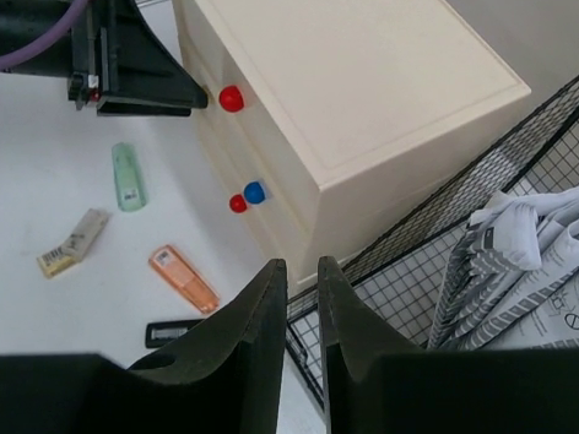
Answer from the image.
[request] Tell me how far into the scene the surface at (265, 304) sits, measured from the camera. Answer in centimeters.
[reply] 10.5 centimeters
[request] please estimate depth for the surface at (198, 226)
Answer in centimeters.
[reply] 52.1 centimeters
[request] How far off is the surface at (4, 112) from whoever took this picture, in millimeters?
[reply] 572 millimeters
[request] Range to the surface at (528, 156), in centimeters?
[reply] 46.0 centimeters
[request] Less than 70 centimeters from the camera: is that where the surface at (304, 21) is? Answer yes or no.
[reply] Yes
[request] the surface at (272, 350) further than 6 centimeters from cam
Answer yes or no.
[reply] Yes
